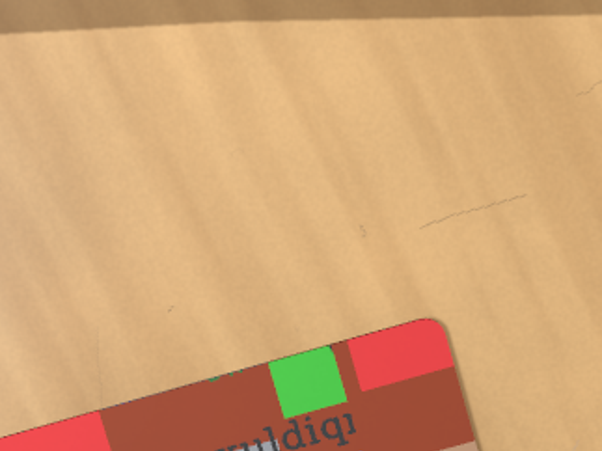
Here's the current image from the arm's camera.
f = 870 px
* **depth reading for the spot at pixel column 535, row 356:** 5.4 inches
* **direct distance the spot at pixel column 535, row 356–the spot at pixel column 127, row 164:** 2.8 inches
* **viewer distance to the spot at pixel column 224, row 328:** 5.4 inches
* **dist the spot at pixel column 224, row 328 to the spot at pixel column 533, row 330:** 1.9 inches
